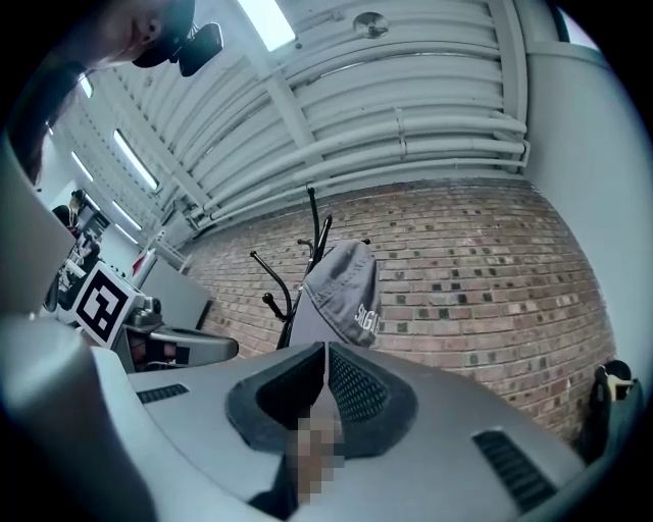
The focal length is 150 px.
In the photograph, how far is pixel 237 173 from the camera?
1634 millimetres

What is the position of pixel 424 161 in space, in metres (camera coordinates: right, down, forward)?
(0.720, -0.746, 0.905)

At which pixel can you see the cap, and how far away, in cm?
(347, 290), 19.7 cm

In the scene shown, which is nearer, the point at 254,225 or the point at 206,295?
the point at 206,295

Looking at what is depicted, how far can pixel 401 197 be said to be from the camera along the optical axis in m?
0.989

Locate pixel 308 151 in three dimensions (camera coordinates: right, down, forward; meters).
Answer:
(-0.140, -0.838, 1.009)

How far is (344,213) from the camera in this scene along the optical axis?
3.597ft

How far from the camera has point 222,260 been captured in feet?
4.597

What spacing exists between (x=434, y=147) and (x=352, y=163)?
1.949 ft

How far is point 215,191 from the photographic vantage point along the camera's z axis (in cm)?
191.0

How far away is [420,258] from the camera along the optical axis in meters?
0.680

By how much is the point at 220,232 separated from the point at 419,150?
243.8 cm

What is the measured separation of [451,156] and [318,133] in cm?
114.6

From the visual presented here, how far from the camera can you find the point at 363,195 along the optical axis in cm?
115.7

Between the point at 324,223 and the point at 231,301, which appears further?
the point at 231,301

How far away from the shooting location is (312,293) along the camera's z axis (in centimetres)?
18.5

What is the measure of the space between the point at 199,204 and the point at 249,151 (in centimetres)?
128.5

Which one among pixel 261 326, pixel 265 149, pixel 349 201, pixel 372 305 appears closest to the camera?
pixel 372 305
